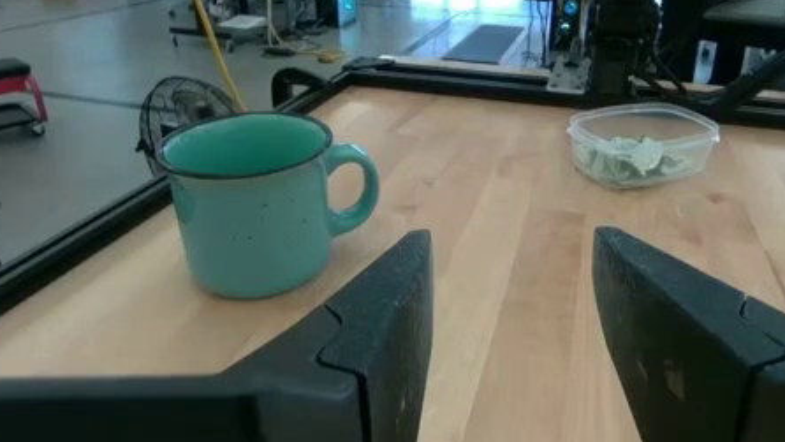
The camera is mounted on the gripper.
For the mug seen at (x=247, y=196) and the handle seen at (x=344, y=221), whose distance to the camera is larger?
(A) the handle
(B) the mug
A
